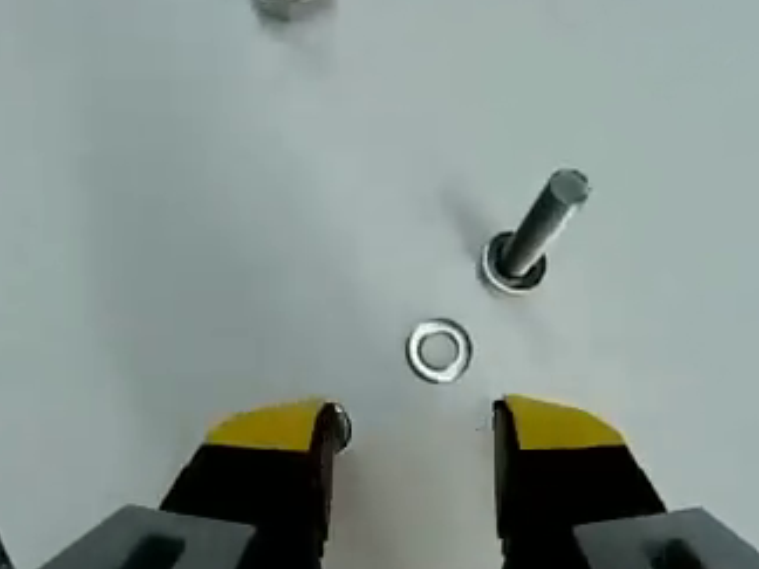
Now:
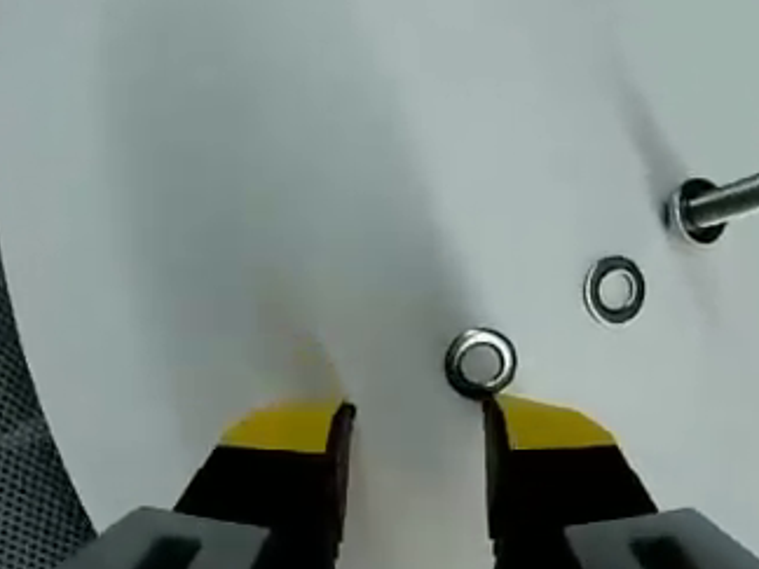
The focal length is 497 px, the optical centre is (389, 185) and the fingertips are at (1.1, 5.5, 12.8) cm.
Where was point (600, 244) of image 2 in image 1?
[417, 309]
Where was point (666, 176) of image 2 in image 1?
[479, 237]
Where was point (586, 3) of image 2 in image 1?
[389, 96]
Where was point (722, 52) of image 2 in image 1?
[534, 110]
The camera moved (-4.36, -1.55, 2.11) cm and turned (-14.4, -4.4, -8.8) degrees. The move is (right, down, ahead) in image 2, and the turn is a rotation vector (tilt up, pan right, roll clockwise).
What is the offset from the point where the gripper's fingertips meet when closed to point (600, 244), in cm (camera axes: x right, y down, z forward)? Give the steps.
In image 1: (417, 309)
Lens distortion: too large to triangulate
Depth by eye ≈ 13.3 cm
Right of the camera ≈ 6.1 cm
Down from the camera ≈ 1.7 cm
From the fingertips = (right, down, depth) - fingertips = (6.1, 1.7, 13.3) - (1.1, 5.5, 12.8) = (5.0, -3.8, 0.5) cm
Between the fingers? no
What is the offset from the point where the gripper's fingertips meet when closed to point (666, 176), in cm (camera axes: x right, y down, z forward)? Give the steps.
In image 1: (479, 237)
Lens distortion: too large to triangulate
Depth by eye ≈ 13.7 cm
Right of the camera ≈ 8.6 cm
Down from the camera ≈ -0.3 cm
From the fingertips = (right, down, depth) - fingertips = (8.6, -0.3, 13.7) - (1.1, 5.5, 12.8) = (7.5, -5.8, 0.9) cm
Between the fingers? no
